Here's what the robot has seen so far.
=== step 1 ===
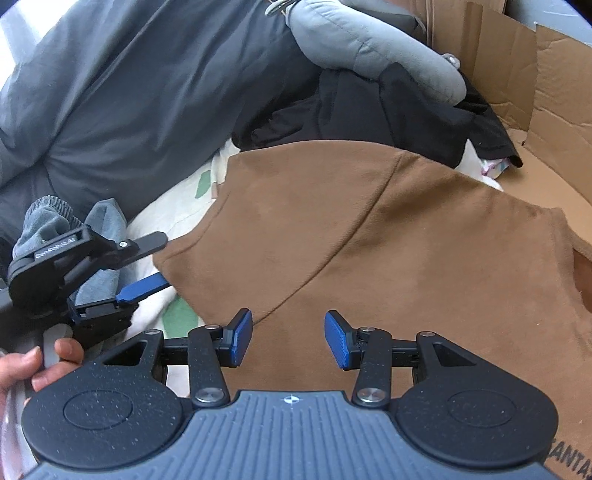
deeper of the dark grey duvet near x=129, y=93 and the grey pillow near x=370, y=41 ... the dark grey duvet
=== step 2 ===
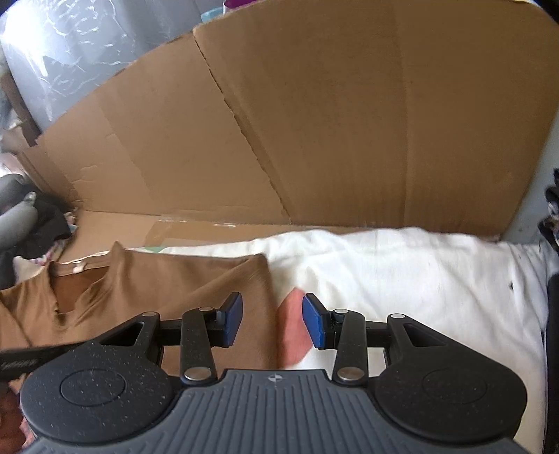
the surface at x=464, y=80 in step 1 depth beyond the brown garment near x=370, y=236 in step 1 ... 93 mm
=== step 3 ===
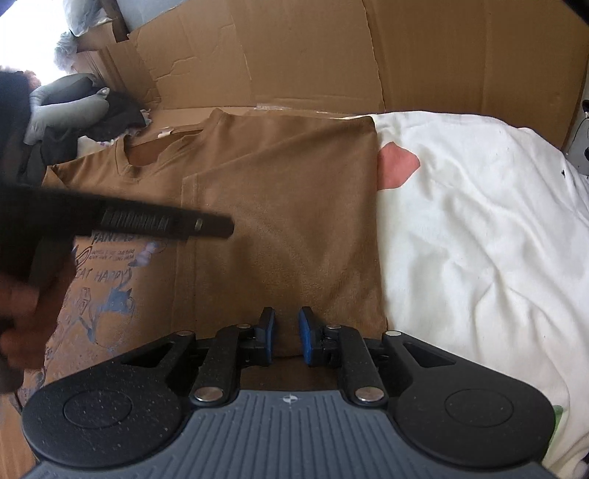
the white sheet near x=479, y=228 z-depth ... 178 mm
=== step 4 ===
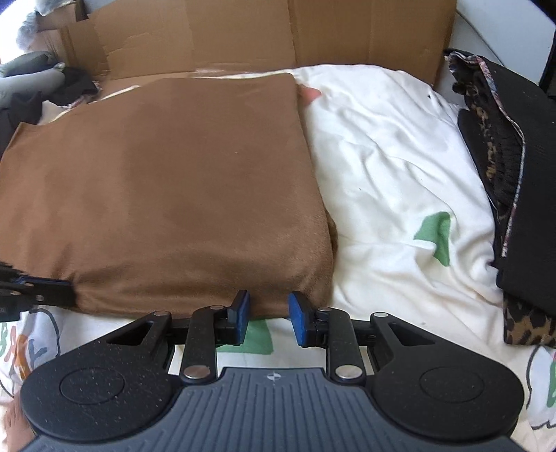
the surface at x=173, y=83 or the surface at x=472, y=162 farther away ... the surface at x=173, y=83
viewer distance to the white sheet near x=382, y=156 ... 240 mm
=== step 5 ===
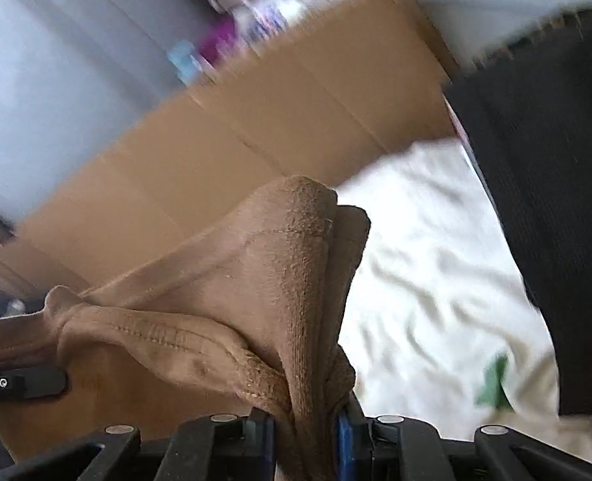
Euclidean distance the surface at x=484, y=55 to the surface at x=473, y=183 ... 131 mm
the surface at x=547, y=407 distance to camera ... 283 mm
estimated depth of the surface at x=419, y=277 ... 431 mm
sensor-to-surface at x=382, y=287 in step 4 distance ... 168 mm
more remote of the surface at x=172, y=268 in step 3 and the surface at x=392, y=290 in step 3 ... the surface at x=172, y=268 in step 3
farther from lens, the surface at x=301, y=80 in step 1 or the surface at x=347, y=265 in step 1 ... the surface at x=301, y=80 in step 1
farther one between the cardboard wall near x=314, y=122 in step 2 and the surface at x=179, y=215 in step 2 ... the surface at x=179, y=215 in step 2
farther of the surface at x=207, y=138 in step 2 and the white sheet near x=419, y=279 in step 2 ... the surface at x=207, y=138 in step 2
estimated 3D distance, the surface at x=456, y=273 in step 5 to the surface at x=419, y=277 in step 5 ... 38 mm
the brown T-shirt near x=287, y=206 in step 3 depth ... 220 mm
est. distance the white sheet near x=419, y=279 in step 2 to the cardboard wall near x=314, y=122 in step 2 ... 142 mm
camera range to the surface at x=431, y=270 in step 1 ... 214 mm
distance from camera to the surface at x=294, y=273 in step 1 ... 242 mm
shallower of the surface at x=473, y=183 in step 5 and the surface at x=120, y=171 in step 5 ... the surface at x=473, y=183 in step 5
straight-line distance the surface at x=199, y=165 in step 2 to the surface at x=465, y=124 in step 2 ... 255 mm
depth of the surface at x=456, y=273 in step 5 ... 405 mm
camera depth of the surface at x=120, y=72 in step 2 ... 208 mm
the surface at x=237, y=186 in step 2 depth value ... 277 mm
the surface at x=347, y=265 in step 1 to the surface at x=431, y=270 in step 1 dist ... 75 mm
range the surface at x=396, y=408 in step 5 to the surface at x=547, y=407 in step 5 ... 125 mm
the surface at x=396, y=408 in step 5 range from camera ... 366 mm
